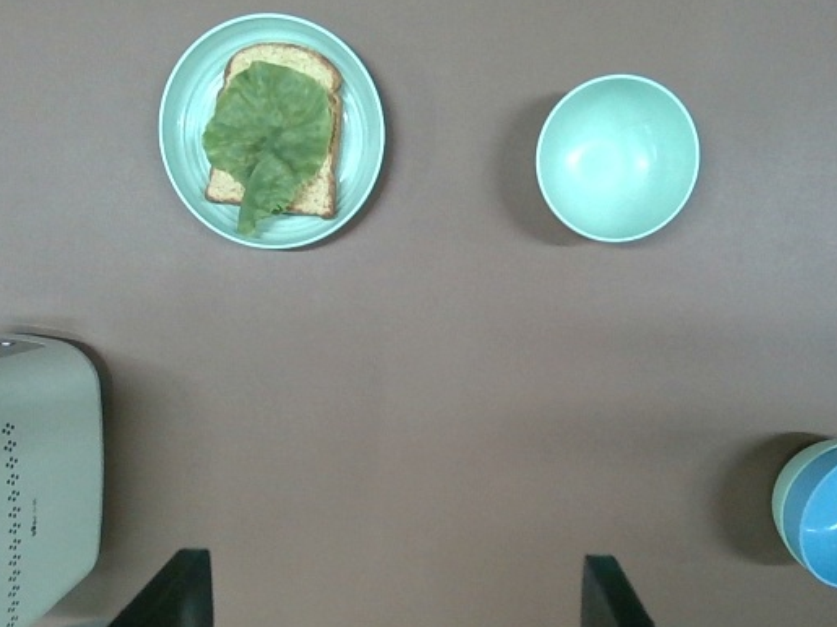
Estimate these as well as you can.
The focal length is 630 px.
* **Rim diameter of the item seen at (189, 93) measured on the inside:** 19.0 centimetres
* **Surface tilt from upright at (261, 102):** 86 deg
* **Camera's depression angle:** 84 deg
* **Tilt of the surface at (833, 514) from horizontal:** 15 deg
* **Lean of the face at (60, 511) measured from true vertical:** 0 deg
